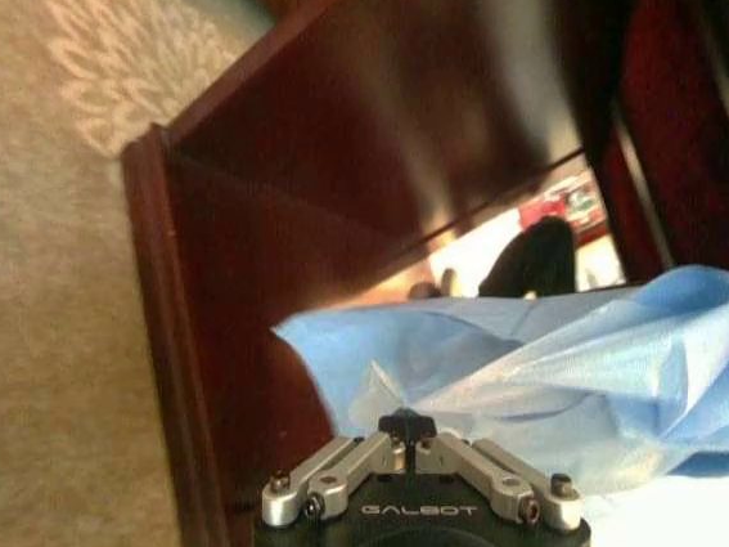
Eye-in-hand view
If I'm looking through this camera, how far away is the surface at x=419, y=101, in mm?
That's 682mm.
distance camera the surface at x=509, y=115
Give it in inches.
Roughly 33.1in from the viewpoint.
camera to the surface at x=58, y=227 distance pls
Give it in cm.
It's about 50.2cm away.
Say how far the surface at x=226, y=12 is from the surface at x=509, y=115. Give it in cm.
Around 62.8cm, point to point.
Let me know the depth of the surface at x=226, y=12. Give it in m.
Close to 0.931m.
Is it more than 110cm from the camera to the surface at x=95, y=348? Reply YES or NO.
NO
